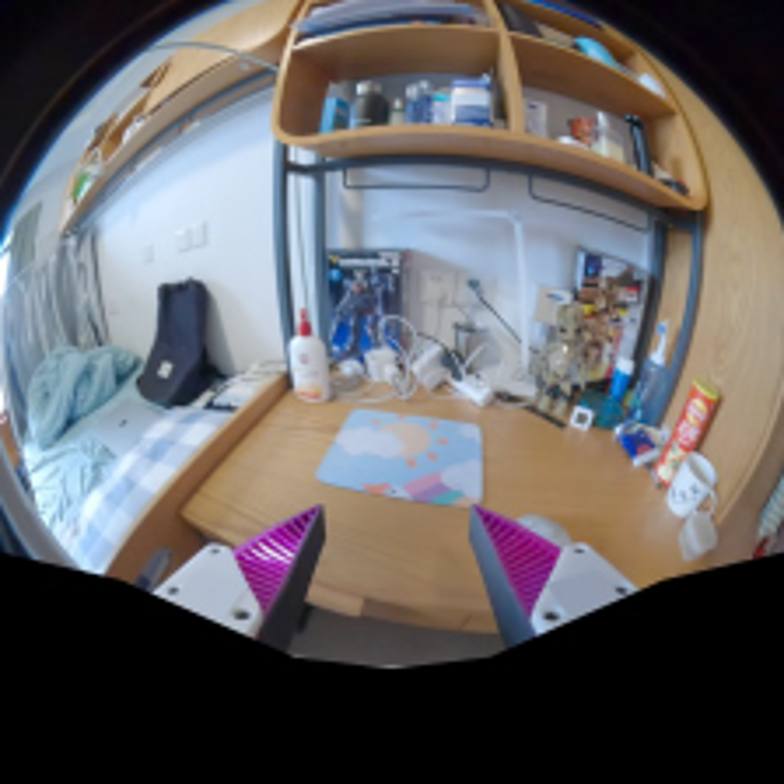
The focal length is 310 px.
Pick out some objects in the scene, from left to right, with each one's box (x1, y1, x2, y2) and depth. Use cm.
1. black bag: [136, 280, 214, 406]; 88.9 cm
2. wooden shelf: [287, 126, 704, 210]; 39.4 cm
3. white pump bottle: [290, 308, 329, 402]; 60.0 cm
4. blue mouse pad: [315, 410, 483, 508]; 50.2 cm
5. robot figure box: [326, 248, 406, 360]; 69.2 cm
6. white power strip: [452, 374, 494, 406]; 63.9 cm
7. blue bottle: [630, 322, 668, 424]; 51.4 cm

